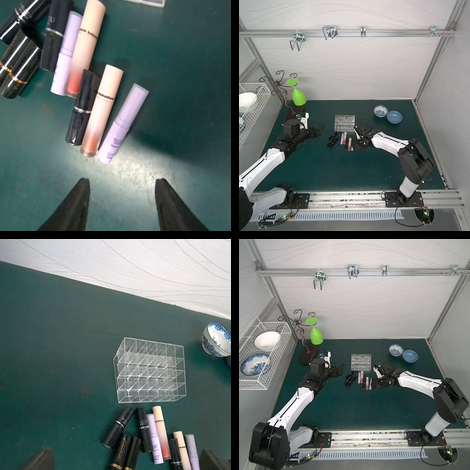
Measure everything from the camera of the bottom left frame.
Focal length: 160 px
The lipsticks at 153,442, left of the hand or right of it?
Right

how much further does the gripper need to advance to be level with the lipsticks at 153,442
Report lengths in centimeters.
13.5 cm

